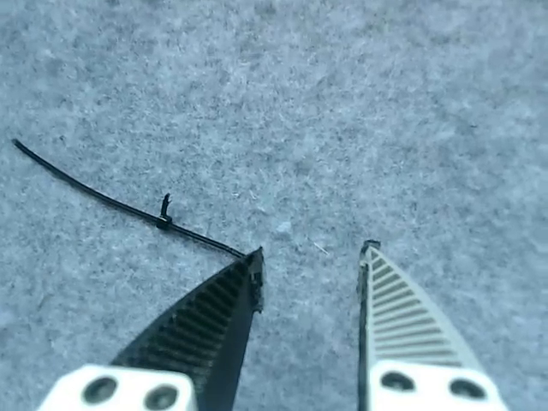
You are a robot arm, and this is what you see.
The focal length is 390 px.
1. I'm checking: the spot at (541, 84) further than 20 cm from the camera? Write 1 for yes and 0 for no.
0
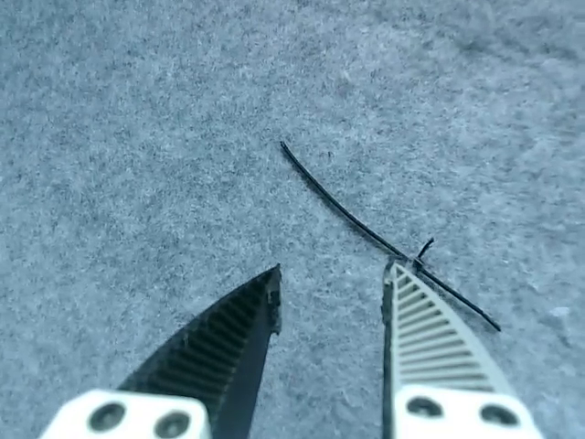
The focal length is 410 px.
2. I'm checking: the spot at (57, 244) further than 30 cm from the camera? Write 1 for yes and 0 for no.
0
